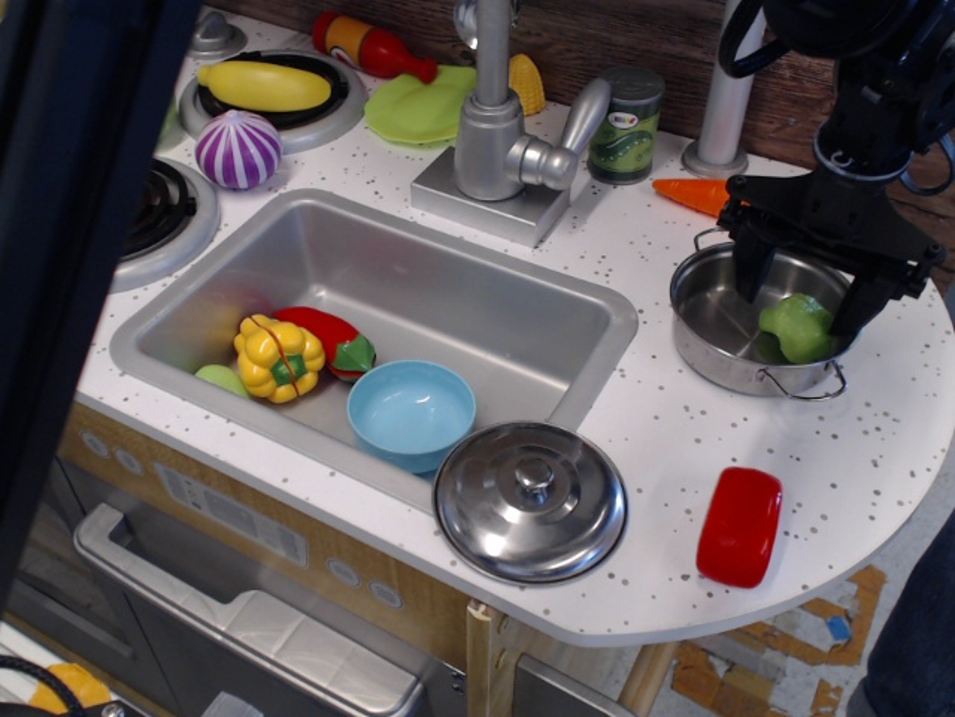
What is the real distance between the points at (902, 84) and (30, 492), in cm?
34.5
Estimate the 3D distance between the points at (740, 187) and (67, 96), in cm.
36.4
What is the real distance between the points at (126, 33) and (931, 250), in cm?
38.2
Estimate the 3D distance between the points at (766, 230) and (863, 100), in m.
0.094
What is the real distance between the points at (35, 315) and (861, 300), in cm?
38.9
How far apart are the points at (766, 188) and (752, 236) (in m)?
0.024
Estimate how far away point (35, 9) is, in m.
0.132
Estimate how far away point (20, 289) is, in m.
0.145
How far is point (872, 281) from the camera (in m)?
0.429
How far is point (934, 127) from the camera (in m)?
0.367
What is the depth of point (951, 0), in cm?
30.7
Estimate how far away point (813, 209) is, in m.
0.418
